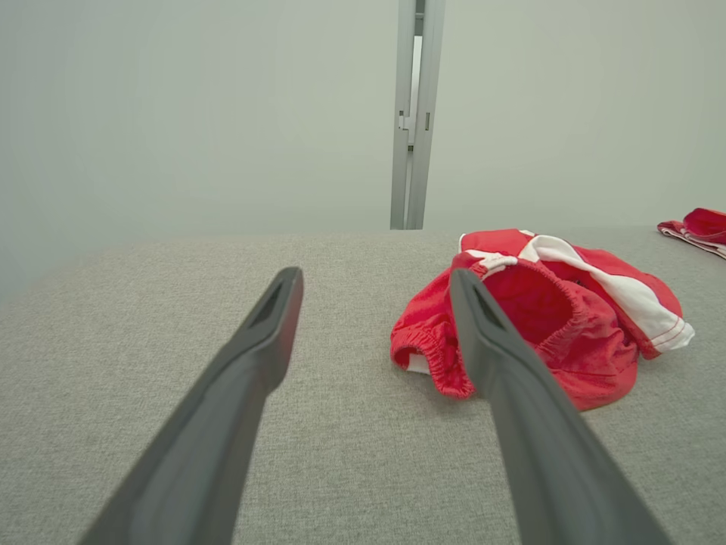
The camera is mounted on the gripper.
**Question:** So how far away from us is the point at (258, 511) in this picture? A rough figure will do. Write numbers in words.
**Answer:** Eight inches

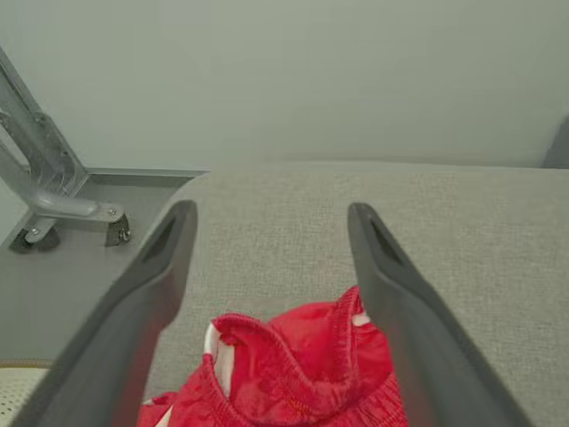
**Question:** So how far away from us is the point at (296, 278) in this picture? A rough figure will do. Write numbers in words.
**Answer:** Thirteen inches

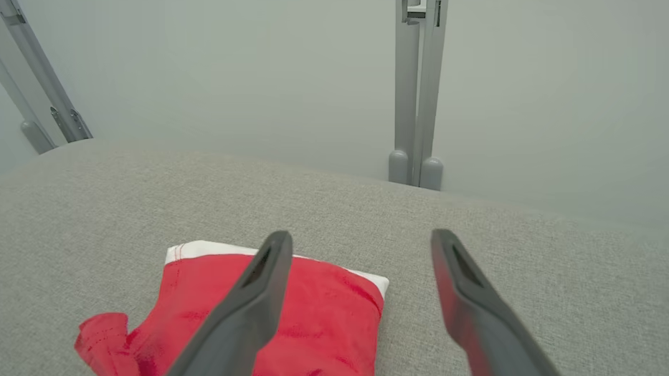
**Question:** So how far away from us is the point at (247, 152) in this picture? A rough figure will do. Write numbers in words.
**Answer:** Thirty-five inches

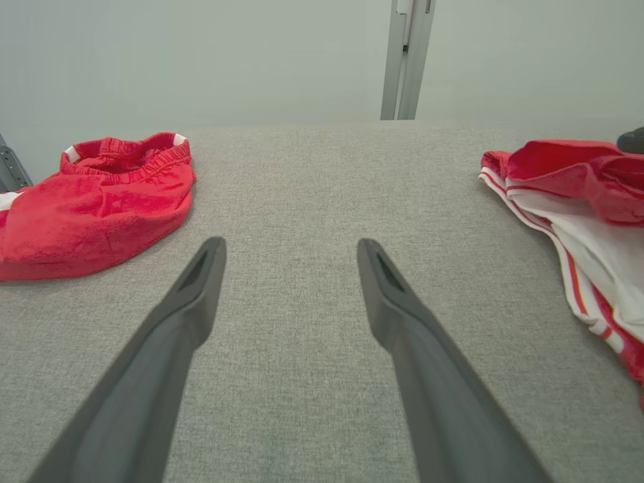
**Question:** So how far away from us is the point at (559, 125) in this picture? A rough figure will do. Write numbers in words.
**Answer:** Seventeen inches

